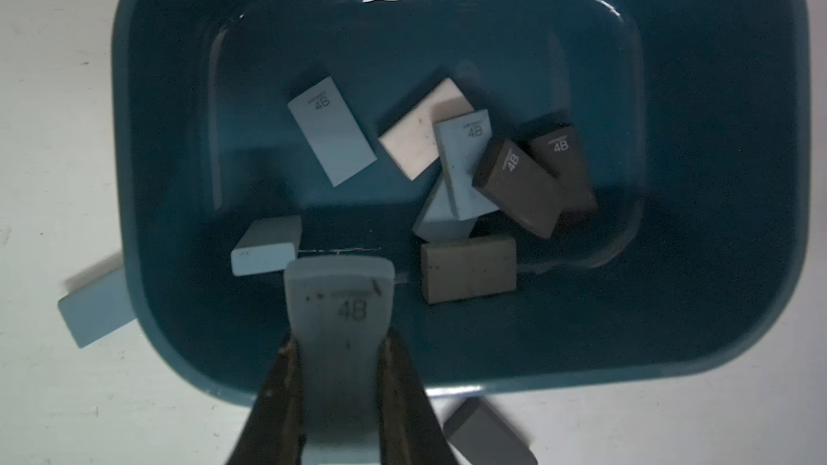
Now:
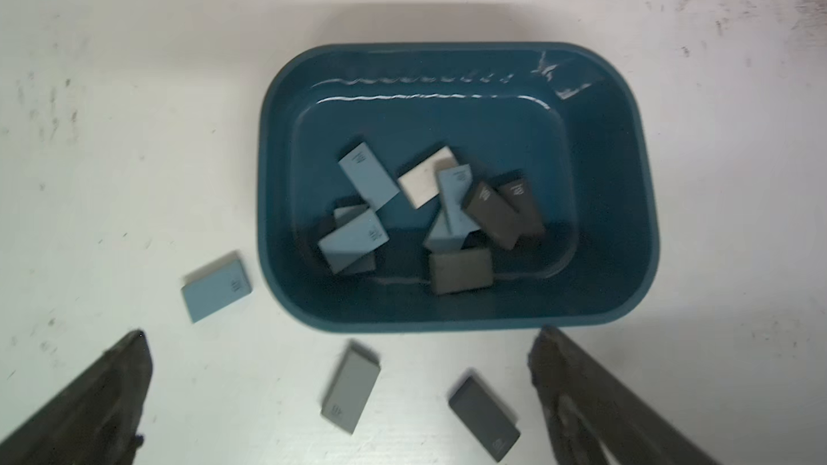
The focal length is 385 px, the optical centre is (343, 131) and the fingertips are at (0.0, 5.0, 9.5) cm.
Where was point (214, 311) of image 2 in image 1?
[108, 332]
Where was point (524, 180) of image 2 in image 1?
[570, 129]
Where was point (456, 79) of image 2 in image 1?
out of view
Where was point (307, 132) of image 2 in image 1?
[233, 60]
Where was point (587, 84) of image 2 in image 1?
out of view
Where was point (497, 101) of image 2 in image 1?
[536, 2]
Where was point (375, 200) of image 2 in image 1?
[341, 170]
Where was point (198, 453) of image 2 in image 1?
out of view
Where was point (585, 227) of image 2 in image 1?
[653, 193]
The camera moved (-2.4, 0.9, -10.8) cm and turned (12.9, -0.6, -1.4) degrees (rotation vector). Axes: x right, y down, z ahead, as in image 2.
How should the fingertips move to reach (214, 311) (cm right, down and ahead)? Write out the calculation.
In image 1: (108, 332)
Lens distortion: small
Corrected for the turn = (108, 332) rotated by (-12.9, 0.6, 1.4) degrees = (69, 450)
Disparity in x = 69 − 214 = -145 px
Pixels from centre = 69 − 343 = -274 px
Depth = (focal length × move right − pixels from centre × move ahead) ÷ disparity = (385 × (-2.4) − (-274) × (-10.8)) ÷ (-145) = (-924 − 2959.2) ÷ (-145) = -3883.2 ÷ (-145) = 26.8 cm
Right of the camera ≈ -9.0 cm
Down from the camera ≈ 11.8 cm
Offset = (right, down, depth) − fingertips = (-9.0, 11.8, 26.8) − (0.0, 5.0, 9.5) = (-9.0, 6.8, 17.3) cm
Would closing now pinch that exact spot? no
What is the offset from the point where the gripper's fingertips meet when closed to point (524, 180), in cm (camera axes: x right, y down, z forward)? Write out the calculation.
In image 1: (570, 129)
Lens distortion: small
Corrected for the turn = (570, 129) rotated by (-12.9, 0.6, 1.4) degrees = (580, 223)
Disparity in x = 580 − 524 = 56 px
Pixels from centre = 580 − 343 = 237 px
Depth = (focal length × move right − pixels from centre × move ahead) ÷ disparity = (385 × (-2.4) − 237 × (-10.8)) ÷ 56 = (-924 − (-2559.6)) ÷ 56 = 1635.6 ÷ 56 = 29.2 cm
Right of the camera ≈ 13.8 cm
Down from the camera ≈ 3.5 cm
Offset = (right, down, depth) − fingertips = (13.8, 3.5, 29.2) − (0.0, 5.0, 9.5) = (13.8, -1.5, 19.7) cm
Would closing now pinch that exact spot? no
